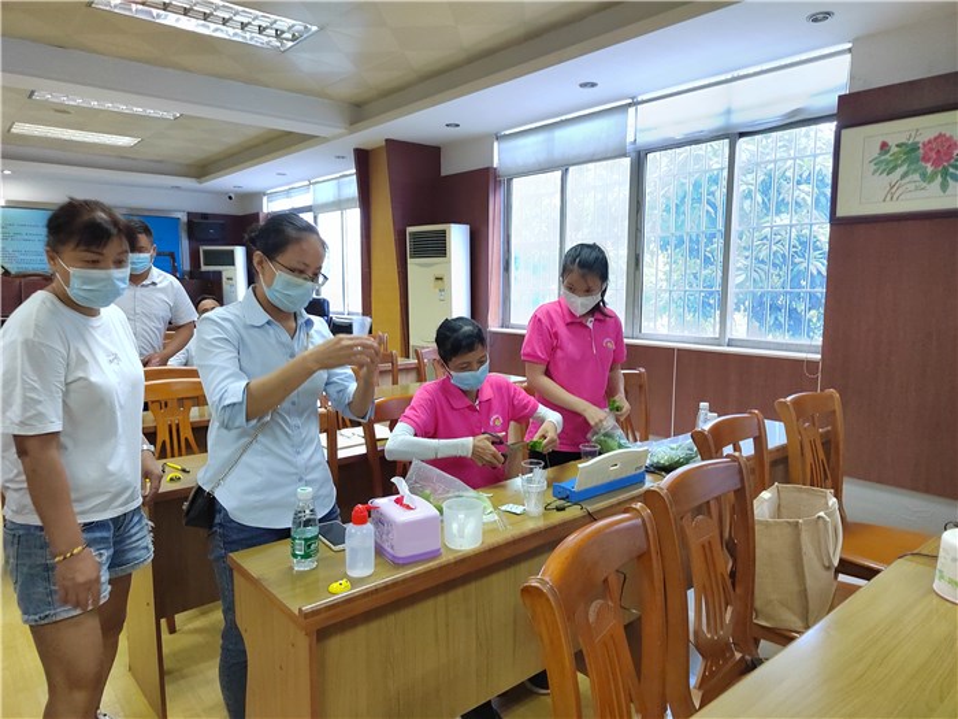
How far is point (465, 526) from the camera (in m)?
1.39
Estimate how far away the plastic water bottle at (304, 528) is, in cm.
123.8
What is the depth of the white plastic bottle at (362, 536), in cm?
123.0
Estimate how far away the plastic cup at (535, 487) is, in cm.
159.6
